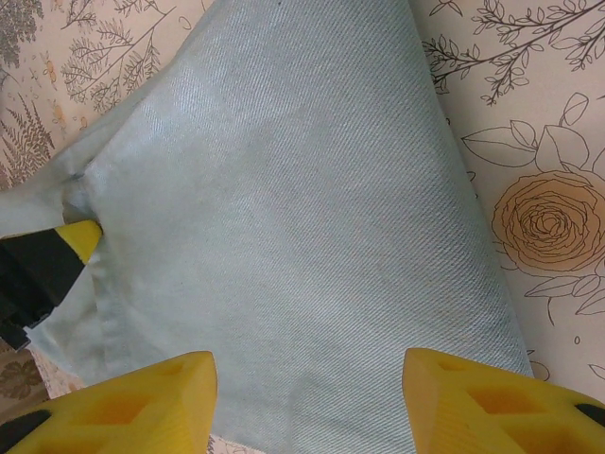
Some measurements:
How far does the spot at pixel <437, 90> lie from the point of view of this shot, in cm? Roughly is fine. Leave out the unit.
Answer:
14
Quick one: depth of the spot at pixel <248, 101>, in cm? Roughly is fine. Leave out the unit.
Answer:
17
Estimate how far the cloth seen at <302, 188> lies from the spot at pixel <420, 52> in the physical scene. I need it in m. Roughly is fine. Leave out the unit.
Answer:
0.07
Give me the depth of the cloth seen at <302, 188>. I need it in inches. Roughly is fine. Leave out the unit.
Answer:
7
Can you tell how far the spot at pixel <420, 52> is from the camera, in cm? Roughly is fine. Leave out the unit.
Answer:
13
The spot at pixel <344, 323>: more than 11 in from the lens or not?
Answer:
No.
